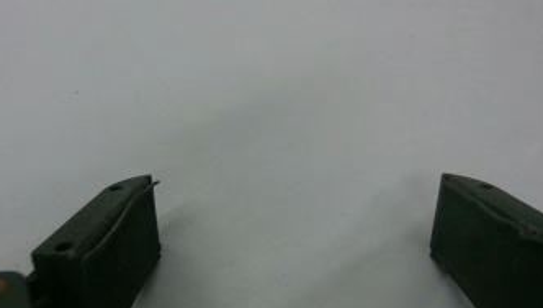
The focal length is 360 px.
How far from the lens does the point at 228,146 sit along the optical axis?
0.117 metres

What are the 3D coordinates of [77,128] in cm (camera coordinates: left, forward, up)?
(6.6, 11.9, 0.9)

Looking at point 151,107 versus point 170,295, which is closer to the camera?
point 170,295

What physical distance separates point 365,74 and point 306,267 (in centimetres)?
7.7

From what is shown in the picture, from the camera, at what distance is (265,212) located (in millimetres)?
105

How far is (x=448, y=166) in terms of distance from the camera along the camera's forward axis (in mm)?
115

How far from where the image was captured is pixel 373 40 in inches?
5.72

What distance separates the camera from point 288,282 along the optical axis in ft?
0.310

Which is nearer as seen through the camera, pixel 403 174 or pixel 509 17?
pixel 403 174

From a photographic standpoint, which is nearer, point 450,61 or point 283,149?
point 283,149

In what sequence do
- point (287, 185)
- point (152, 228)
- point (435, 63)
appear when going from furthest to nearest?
point (435, 63) → point (287, 185) → point (152, 228)

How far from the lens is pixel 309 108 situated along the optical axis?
126 mm

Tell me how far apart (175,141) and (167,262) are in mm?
40

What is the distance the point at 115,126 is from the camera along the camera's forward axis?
12.0cm

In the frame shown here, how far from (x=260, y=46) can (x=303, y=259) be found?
0.280 feet

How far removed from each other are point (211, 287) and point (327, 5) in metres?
0.125

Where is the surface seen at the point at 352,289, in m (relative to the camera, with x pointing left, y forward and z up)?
(-0.022, 0.094, -0.036)

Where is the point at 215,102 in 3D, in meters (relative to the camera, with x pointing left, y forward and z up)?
(0.020, 0.126, 0.018)

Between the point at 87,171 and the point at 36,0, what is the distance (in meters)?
0.095

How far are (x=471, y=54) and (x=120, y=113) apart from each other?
13.6cm

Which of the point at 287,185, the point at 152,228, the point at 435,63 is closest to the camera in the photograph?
the point at 152,228

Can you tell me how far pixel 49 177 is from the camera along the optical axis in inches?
4.32

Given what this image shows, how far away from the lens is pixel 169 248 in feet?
0.323
